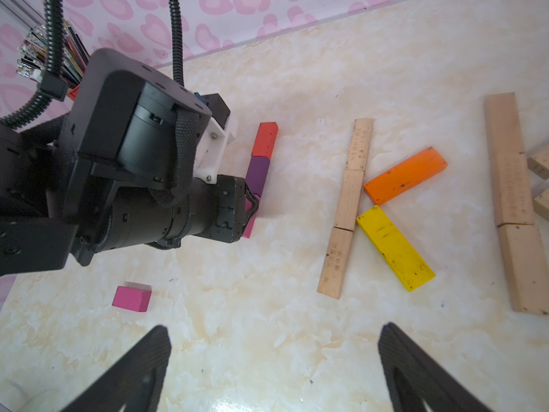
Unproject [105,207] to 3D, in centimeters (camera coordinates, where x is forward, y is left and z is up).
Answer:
(14.8, 11.0, -0.1)

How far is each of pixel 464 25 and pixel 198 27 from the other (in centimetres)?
50.6

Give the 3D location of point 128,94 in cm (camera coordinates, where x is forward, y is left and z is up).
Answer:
(12.7, 8.2, 5.8)

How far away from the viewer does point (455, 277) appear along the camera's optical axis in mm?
244

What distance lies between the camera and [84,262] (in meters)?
0.168

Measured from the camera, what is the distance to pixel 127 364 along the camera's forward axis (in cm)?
7.2

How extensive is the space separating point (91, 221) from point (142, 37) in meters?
0.615

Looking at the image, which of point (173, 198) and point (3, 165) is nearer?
point (3, 165)

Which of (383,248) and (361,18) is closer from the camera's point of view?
(383,248)

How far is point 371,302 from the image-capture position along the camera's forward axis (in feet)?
0.854

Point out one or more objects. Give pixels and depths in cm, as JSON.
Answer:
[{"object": "yellow bar", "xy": [395, 248], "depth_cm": 25.9}, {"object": "loose pink block", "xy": [131, 298], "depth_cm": 35.2}, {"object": "orange bar", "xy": [405, 175], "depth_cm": 28.2}]

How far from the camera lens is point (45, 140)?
5.93 inches

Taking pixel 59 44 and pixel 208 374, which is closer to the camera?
pixel 59 44

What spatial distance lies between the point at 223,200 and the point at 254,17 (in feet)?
1.455

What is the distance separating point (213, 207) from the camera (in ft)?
0.789

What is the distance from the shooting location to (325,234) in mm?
304

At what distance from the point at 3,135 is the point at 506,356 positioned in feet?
1.347

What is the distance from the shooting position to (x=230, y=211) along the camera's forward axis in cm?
23.9
